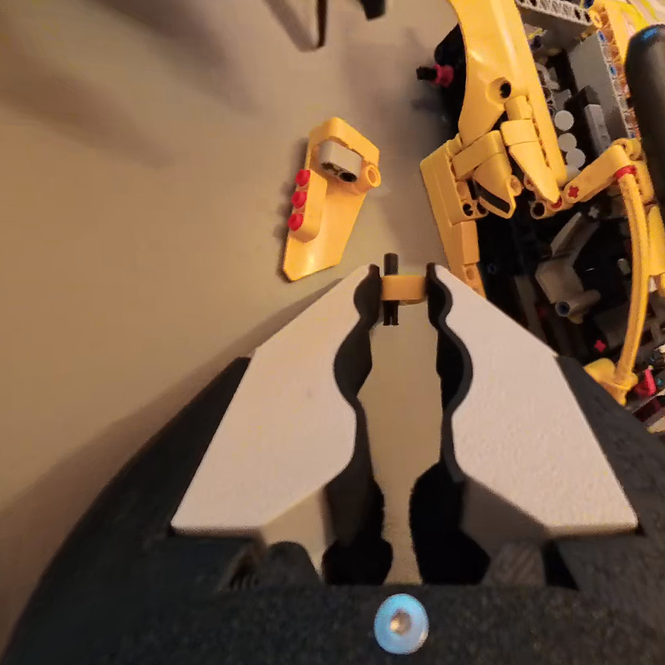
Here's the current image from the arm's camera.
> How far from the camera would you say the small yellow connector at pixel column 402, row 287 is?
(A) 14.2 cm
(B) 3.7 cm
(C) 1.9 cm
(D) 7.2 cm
(A)
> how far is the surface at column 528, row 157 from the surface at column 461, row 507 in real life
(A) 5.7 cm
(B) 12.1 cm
(B)
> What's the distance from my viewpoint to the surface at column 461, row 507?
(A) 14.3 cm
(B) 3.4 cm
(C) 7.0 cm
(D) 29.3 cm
(C)
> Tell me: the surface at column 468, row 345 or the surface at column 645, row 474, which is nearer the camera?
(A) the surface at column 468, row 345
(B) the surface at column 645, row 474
(B)
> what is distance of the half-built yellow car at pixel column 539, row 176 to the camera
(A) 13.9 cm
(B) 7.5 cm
(A)
